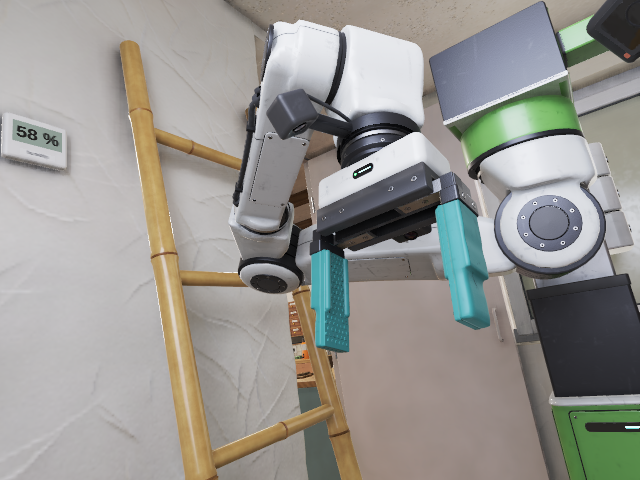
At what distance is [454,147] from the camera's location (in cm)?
174.6

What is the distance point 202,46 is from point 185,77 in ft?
0.461

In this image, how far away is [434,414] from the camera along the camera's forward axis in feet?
5.493

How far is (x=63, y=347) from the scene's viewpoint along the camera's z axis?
0.621 meters

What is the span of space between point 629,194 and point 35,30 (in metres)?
1.826

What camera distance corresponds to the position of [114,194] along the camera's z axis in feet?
2.471

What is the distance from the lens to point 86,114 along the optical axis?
2.453 feet

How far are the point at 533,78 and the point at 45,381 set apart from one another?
76.4cm

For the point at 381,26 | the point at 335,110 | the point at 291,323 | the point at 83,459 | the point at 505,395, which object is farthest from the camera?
the point at 291,323

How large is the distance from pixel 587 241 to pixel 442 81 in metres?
0.259

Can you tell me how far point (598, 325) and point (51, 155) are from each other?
1.005 meters

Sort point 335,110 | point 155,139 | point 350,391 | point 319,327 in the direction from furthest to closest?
1. point 350,391
2. point 155,139
3. point 335,110
4. point 319,327

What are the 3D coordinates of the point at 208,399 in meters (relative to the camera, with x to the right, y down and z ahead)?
(-0.223, 0.319, 0.808)

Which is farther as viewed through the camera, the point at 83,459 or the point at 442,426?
the point at 442,426

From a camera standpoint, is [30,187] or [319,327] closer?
[319,327]

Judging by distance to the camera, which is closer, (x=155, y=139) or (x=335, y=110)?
(x=335, y=110)

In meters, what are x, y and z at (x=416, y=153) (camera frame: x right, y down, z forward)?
(0.065, -0.058, 0.271)

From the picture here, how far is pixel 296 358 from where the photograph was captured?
5.009 metres

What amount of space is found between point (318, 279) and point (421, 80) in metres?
0.188

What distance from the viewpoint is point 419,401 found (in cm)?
171.6

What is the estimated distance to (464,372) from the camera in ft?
5.330

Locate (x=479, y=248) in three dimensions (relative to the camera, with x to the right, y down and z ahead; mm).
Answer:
(100, 5, 252)

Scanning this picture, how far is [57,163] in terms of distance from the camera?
2.181ft
